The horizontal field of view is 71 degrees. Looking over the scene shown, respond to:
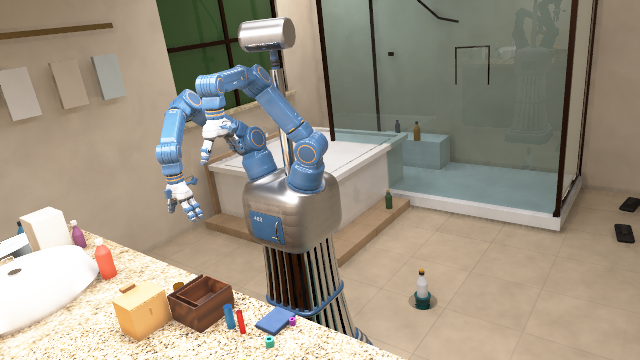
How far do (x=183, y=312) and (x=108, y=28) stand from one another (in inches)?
111.31

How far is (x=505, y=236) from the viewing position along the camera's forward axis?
11.409ft

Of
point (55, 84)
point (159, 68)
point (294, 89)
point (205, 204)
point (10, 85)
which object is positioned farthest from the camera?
point (294, 89)

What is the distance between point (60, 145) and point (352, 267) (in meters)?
2.300

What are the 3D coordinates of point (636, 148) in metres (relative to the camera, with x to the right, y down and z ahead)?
(2.666, -0.265, 3.765)

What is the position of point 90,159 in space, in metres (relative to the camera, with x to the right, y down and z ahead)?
(-1.754, -0.157, 3.416)

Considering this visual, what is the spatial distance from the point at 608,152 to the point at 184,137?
3.756 metres

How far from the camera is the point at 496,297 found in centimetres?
279.9

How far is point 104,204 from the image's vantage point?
3.549 metres

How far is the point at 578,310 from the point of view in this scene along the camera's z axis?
260.5cm

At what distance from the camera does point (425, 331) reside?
2.585 meters

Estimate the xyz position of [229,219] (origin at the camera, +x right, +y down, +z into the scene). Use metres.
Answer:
(-0.844, 0.369, 4.171)

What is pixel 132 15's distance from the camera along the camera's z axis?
11.595ft

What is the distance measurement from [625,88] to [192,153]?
12.329 ft

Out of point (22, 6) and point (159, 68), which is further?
point (159, 68)

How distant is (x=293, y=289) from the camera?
6.533ft

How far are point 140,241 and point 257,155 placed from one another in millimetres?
2389

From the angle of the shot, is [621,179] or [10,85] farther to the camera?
[621,179]

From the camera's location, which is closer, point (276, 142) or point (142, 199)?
point (142, 199)

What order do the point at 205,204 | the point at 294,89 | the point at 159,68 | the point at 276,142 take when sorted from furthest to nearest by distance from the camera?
the point at 294,89 → the point at 276,142 → the point at 205,204 → the point at 159,68

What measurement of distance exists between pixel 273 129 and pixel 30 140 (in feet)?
7.975

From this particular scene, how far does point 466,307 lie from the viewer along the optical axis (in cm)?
274.2

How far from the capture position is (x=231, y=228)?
3.984 metres
